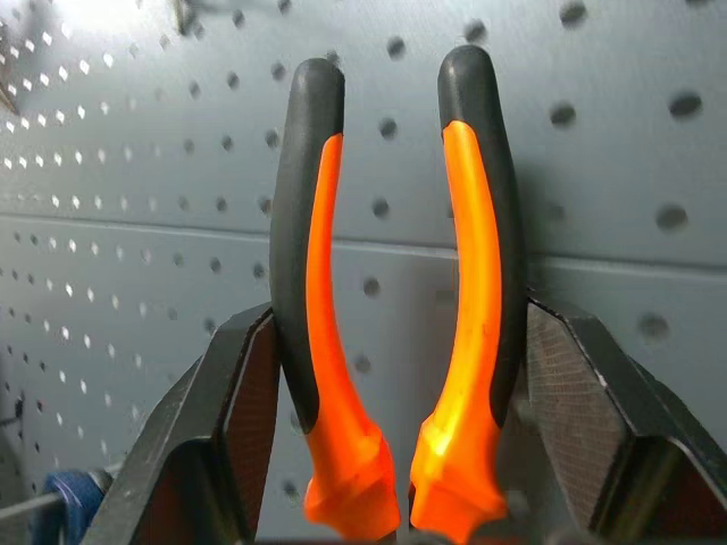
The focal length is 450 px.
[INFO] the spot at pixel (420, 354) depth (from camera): 5.1 in
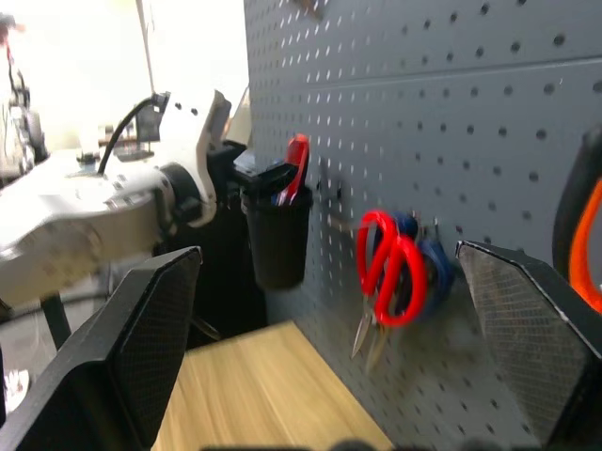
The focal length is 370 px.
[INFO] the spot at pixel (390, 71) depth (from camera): 11.9 in
